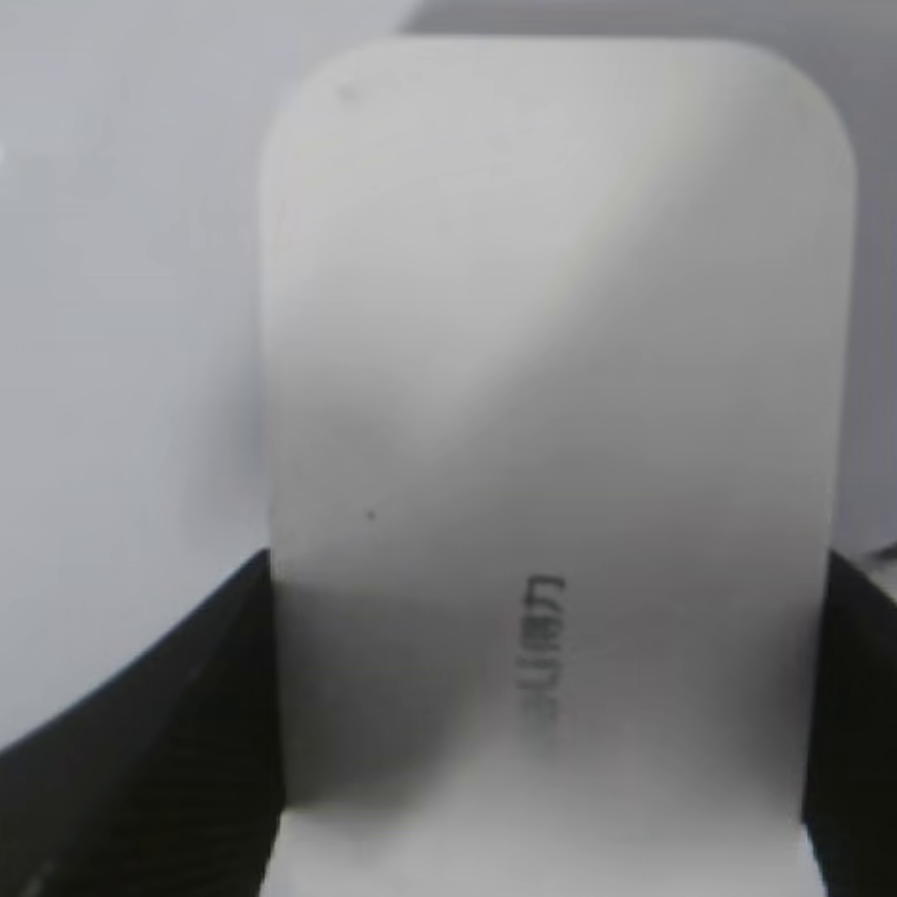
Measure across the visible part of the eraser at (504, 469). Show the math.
True span ~ 5.9 cm
Endpoints: (269, 469), (835, 469)
Apparent span = 835 - 269 = 566 px
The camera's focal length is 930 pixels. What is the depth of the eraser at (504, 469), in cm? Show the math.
Distance = focal length * true span / apparent span = 930 * 5.9 / 566 = 9.7 cm
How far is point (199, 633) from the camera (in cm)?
9.3
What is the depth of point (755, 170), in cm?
9.2
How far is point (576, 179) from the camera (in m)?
0.092
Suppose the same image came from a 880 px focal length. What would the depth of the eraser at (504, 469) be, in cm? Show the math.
Distance = focal length * true span / apparent span = 880 * 5.9 / 566 = 9.2 cm
